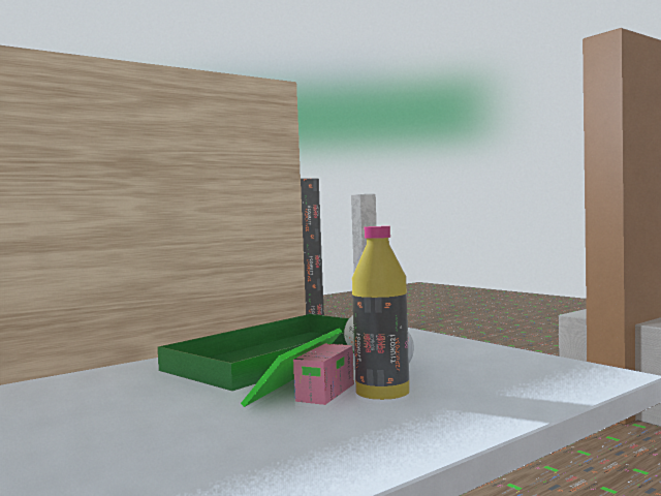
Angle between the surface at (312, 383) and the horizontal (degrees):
90
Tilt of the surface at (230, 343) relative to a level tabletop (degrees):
90
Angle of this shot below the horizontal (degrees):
3
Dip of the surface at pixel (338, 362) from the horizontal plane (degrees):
90
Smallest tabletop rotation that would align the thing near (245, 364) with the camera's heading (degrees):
42
